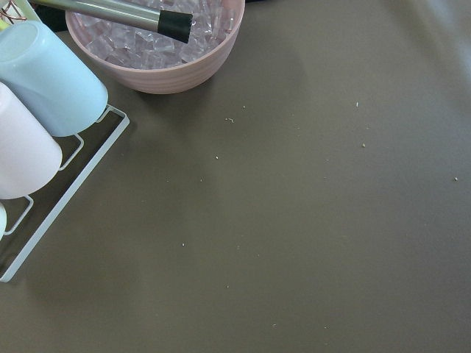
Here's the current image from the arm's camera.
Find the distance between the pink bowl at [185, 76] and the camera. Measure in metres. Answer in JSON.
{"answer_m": 0.371}
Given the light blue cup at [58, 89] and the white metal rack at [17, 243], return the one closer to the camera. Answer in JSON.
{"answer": "light blue cup"}
